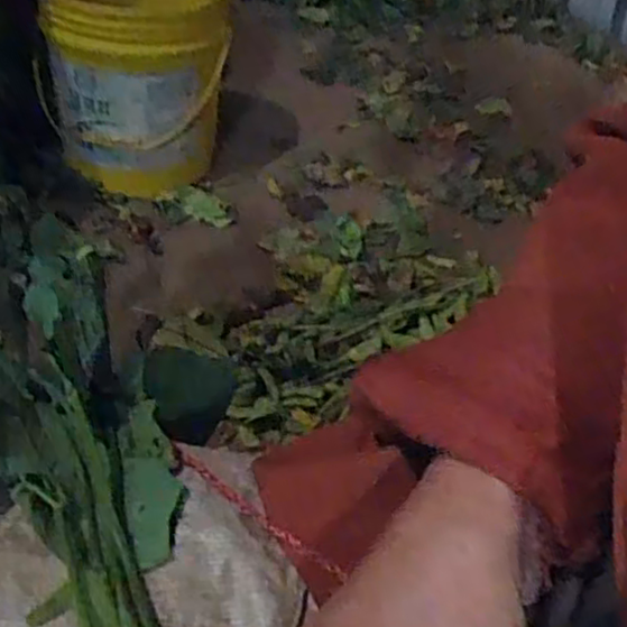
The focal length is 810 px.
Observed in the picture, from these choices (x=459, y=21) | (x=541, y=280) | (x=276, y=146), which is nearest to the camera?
(x=541, y=280)

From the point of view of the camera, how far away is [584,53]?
1592 millimetres

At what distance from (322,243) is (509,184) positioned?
1.128 ft

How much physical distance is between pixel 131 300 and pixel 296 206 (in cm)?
31.2

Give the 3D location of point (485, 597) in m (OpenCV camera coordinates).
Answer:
(0.047, 0.078, 0.224)

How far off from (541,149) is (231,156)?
0.472 m

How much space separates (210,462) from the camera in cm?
36.6

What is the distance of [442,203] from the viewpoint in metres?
1.184

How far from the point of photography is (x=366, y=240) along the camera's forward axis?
1.083 meters

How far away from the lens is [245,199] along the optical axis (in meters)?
1.258

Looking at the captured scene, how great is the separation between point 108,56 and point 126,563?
2.899 ft

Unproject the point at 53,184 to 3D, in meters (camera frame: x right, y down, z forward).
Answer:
(-0.362, -0.180, 1.122)

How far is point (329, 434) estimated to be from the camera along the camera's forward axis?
326 millimetres

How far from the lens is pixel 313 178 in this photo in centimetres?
119.9

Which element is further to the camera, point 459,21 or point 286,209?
point 459,21

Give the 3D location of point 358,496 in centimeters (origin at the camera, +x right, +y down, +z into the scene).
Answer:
(1.7, 7.0, 31.2)

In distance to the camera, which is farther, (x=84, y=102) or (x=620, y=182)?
(x=84, y=102)

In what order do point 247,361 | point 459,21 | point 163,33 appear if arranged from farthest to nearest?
1. point 459,21
2. point 163,33
3. point 247,361

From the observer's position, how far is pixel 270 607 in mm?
301

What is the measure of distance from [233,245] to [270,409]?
0.318m

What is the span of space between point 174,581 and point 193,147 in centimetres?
89.3

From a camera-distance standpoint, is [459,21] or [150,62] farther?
[459,21]

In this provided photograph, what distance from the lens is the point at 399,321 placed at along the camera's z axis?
2.834 feet
